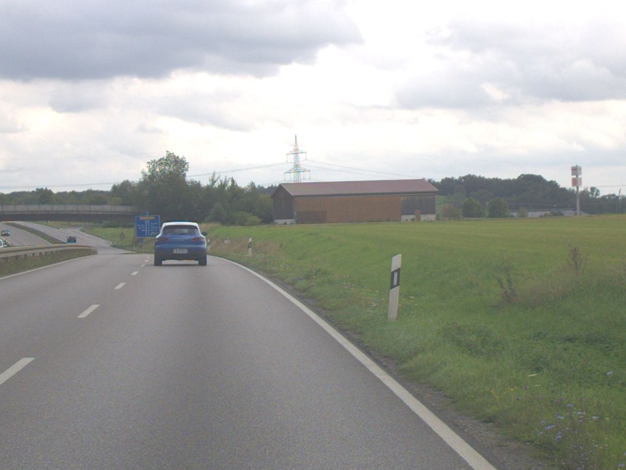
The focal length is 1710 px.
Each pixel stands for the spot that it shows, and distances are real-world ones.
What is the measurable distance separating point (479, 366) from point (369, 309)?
10585 millimetres

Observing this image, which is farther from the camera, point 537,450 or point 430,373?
point 430,373

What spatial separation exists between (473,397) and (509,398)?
0.64 meters

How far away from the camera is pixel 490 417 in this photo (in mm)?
13342

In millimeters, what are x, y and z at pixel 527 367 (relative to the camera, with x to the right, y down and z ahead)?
(1966, 1208, 15820)

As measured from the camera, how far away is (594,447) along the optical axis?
33.6ft

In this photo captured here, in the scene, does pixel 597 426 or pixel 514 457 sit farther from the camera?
pixel 597 426

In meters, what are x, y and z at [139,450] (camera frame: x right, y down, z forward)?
(-1.13, 1.40, 11.20)

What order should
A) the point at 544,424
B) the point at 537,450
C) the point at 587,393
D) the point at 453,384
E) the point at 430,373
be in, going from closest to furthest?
the point at 537,450, the point at 544,424, the point at 587,393, the point at 453,384, the point at 430,373

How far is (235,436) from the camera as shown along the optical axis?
12.0m

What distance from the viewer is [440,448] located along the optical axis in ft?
36.9

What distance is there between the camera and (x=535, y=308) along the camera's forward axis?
26901 mm

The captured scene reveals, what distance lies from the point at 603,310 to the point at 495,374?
9316mm

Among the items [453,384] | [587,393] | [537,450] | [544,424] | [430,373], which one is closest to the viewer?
[537,450]

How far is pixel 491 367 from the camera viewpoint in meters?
16.0

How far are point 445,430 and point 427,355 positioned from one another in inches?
226

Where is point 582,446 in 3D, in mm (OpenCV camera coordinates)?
(1689, 1313, 10817)

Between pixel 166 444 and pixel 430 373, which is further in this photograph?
pixel 430 373

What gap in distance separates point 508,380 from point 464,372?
2.65ft

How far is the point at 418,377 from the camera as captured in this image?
1656cm

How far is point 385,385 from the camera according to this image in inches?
616

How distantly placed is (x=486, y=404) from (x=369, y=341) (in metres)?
7.18

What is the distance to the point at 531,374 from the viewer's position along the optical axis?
15.4 metres
